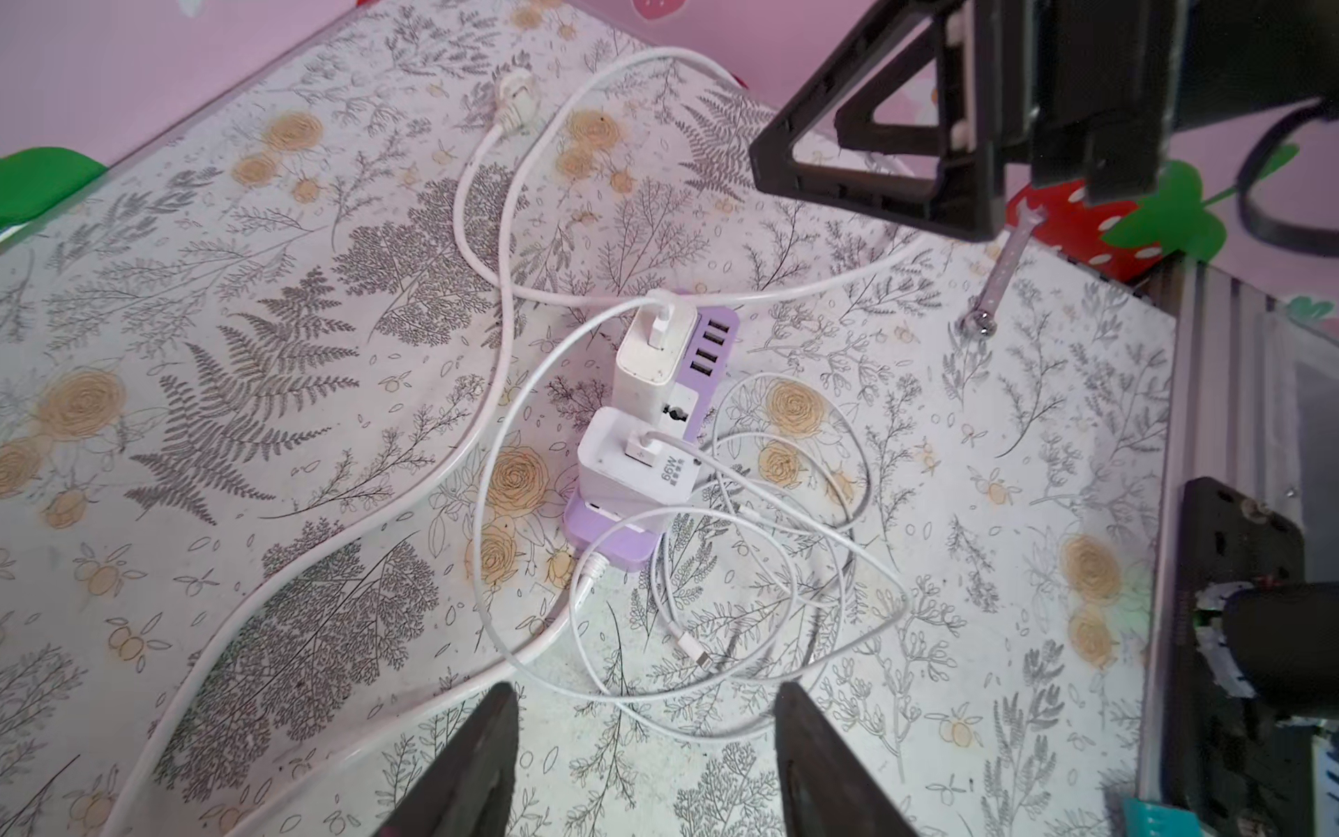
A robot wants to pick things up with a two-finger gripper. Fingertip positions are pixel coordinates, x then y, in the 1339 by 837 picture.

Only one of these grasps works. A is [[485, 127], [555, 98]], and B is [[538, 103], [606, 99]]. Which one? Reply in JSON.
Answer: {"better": "A", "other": "finger_hits_object"}

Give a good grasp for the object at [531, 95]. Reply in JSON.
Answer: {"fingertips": [[483, 128], [555, 123]]}

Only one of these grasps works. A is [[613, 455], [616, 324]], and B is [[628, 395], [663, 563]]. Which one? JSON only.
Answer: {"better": "B", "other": "finger_hits_object"}

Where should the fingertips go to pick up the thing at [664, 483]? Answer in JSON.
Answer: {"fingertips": [[660, 563], [660, 410]]}

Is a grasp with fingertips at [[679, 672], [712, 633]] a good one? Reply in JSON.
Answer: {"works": true}

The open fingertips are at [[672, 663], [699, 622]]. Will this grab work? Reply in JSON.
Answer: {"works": true}

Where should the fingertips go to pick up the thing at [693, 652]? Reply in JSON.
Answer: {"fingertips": [[663, 660], [700, 614]]}

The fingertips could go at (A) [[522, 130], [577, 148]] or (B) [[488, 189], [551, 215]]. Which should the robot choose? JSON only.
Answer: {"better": "B", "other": "blocked"}

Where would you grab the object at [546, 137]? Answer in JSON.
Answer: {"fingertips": [[497, 186], [550, 181]]}

